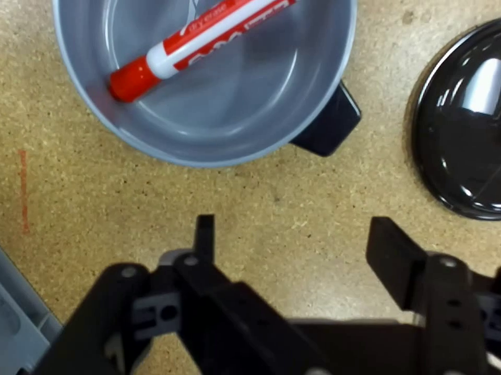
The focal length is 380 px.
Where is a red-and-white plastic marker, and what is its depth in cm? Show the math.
Pixel: (202, 45)
Edge pixels: (189, 23), (207, 54)
Apparent span = √((207 − 189)² + (54 − 23)²) = 36 px
Actual span ≈ 1.6 cm
Depth = focal length × actual span ÷ apparent span = 380 × 1.6 ÷ 36 = 16.9 cm
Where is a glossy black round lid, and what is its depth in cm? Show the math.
Pixel: (476, 140)
Edge pixels: (483, 24), (483, 220)
Apparent span = 220 − 24 = 196 px
Actual span ≈ 11.5 cm
Depth = focal length × actual span ÷ apparent span = 380 × 11.5 ÷ 196 = 22.3 cm
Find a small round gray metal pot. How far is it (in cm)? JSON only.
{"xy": [225, 107], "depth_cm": 22.0}
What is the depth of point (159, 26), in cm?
21.1
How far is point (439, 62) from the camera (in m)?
0.217
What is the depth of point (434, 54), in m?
0.222
